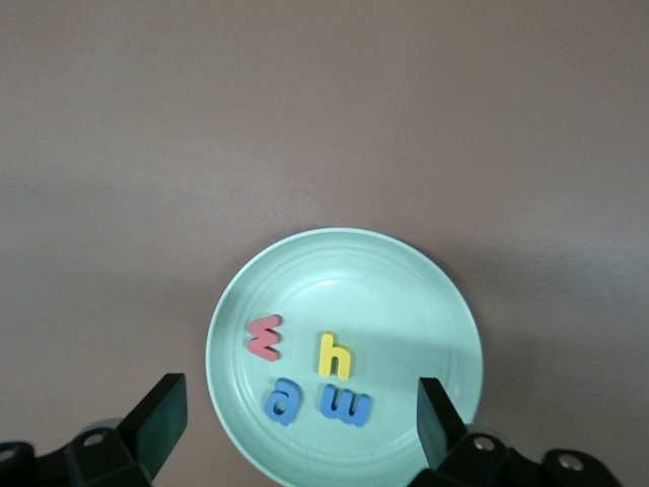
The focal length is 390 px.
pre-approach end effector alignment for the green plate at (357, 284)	3cm right, 2cm up.
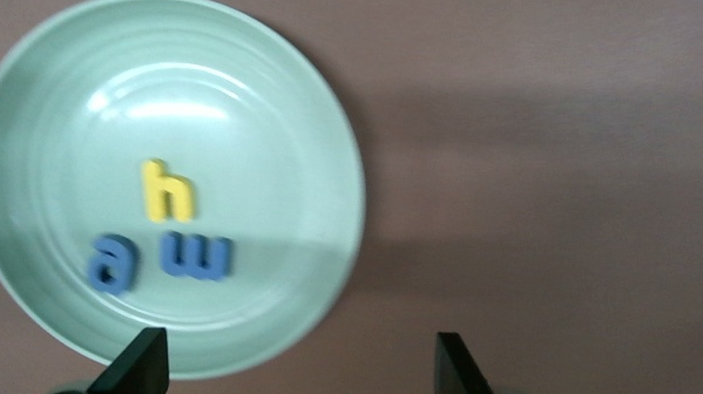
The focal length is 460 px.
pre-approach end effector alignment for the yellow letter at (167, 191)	8cm left, 5cm up.
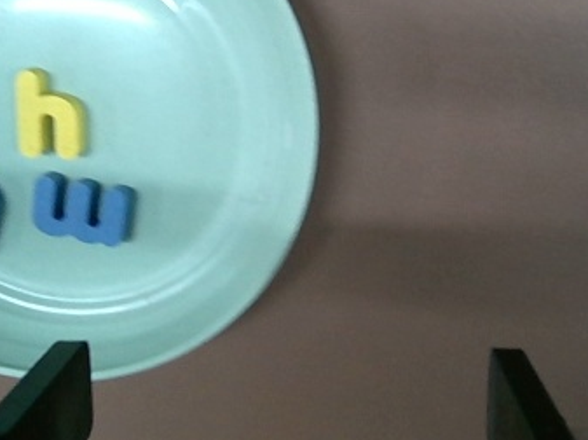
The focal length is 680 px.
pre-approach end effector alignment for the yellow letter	10cm left, 6cm up.
